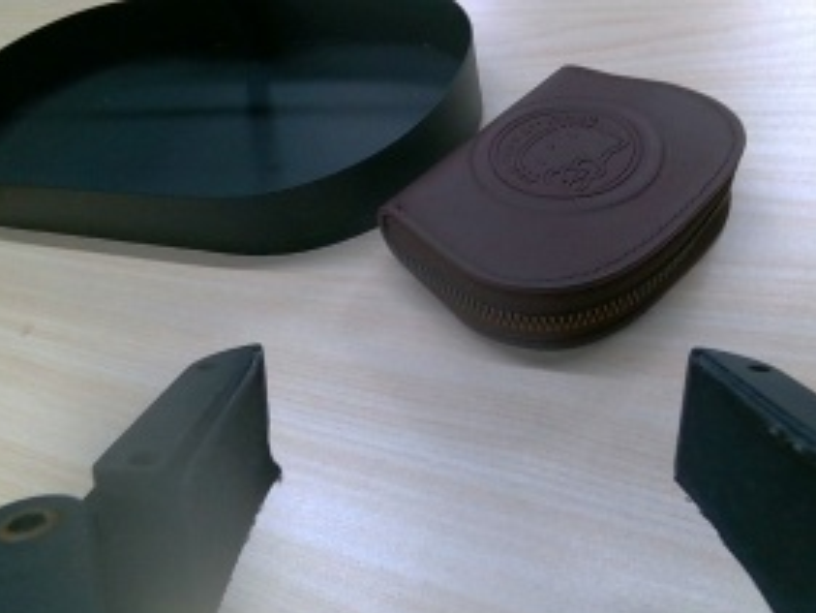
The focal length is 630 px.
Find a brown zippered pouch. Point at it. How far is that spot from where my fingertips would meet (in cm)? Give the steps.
Where the fingertips would meet: pixel (467, 384), depth ≈ 11.2 cm
Brown zippered pouch: pixel (561, 219), depth ≈ 18.2 cm
Ahead = object depth - fingertip depth = 18.2 - 11.2 = 7.0 cm
Right of the fingertips ≈ 3.3 cm
Down from the fingertips ≈ -4.4 cm
Total distance = √(ahead² + right² + down²) = √(7.0² + 3.3² + (-4.4)²) = 8.9 cm
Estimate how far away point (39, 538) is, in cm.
6.2
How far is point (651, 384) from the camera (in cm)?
17.5
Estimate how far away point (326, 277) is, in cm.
22.8
